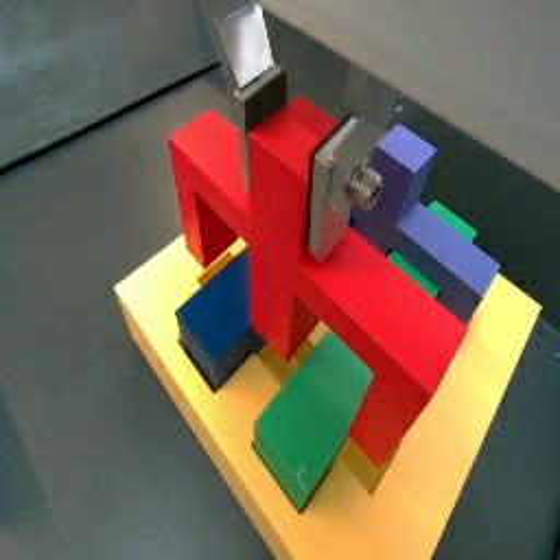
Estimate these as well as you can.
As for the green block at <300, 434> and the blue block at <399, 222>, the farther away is the blue block.
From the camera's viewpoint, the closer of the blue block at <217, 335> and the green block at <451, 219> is the blue block.
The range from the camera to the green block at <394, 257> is 9.4 in.
